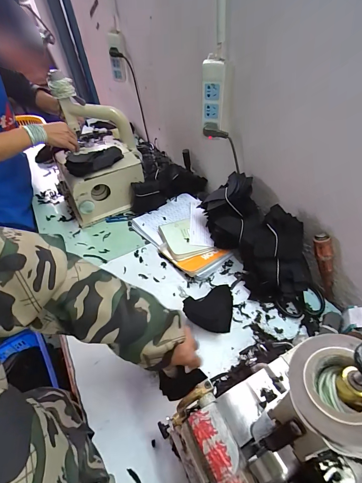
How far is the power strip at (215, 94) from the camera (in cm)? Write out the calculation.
Opposite edges: (214, 58), (210, 130)
Physical span ≈ 17.2 cm
Span in pixels = sqrt((214 - 210)^2 + (130 - 58)^2) = 72 px
Focal length ≈ 260 px
Distance = focal length * physical span / span in pixels = 260 * 17.2 / 72 = 62.1 cm
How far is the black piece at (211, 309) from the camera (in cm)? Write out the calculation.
Opposite edges: (182, 309), (232, 309)
Physical span ≈ 10.8 cm
Span in pixels = 232 - 182 = 50 px
Distance = focal length * physical span / span in pixels = 260 * 10.8 / 50 = 56.2 cm
